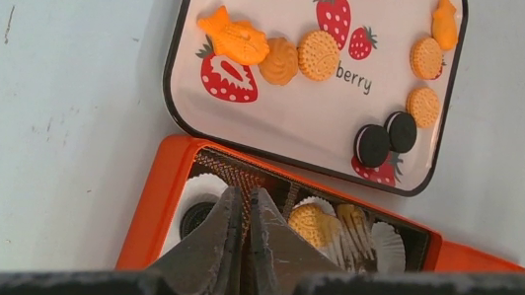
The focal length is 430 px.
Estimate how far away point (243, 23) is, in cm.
35.0
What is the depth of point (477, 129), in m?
0.577
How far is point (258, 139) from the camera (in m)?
0.381
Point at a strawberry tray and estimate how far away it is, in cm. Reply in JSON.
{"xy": [292, 123], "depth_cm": 40.1}
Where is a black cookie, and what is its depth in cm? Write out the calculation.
Position in the image: (371, 138)
Opposite edges: (372, 124), (372, 167)
Apparent span = 167 - 124 = 43 px
Physical span ~ 4.5 cm
Distance = focal length * physical span / apparent span = 430 * 4.5 / 43 = 45.0 cm
